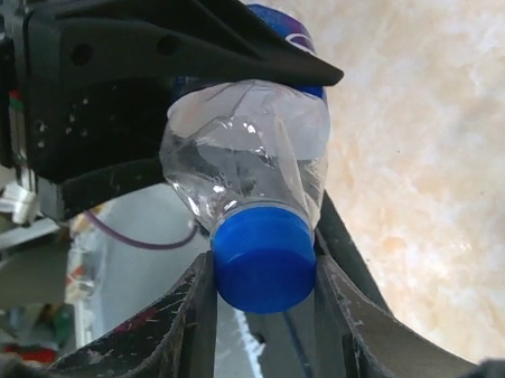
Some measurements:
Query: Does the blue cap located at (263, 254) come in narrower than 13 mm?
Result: No
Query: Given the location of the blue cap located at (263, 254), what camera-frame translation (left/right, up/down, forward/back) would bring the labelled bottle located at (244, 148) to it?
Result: Right 8 mm / down 32 mm / back 33 mm
